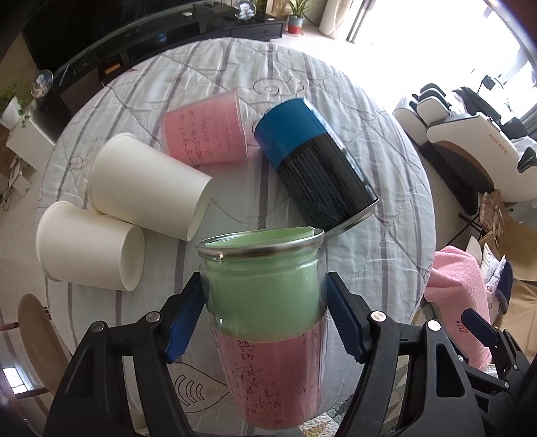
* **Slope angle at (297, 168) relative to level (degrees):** 60
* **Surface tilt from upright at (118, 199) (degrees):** 47
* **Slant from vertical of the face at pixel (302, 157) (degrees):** 50
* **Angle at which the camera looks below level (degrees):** 73
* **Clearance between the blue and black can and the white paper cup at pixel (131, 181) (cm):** 5.1
